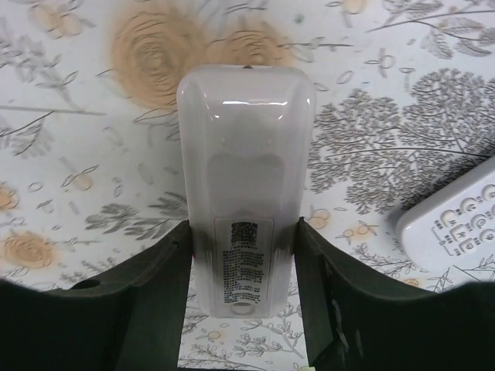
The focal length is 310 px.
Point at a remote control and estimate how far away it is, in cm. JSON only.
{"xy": [449, 227], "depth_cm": 16.4}
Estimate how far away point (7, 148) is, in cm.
15.0
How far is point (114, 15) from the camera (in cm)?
12.5
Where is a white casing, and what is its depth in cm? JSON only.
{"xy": [246, 119], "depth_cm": 10.6}
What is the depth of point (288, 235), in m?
0.135
